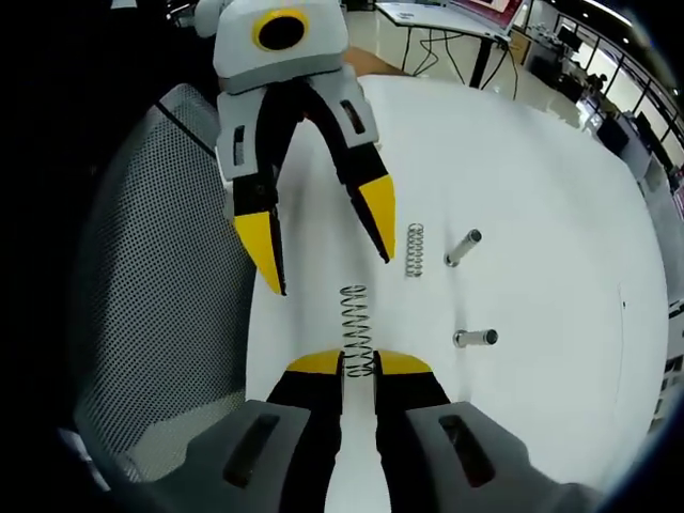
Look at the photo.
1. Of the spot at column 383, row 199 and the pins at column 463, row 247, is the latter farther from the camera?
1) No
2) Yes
2) Yes
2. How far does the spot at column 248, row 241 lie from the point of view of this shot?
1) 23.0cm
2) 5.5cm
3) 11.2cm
3) 11.2cm
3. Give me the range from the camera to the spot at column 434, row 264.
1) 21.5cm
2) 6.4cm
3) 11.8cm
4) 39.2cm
1) 21.5cm
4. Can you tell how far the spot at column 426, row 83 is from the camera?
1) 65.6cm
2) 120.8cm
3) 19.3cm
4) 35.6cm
4) 35.6cm
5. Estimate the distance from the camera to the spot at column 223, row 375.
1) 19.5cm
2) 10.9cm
1) 19.5cm
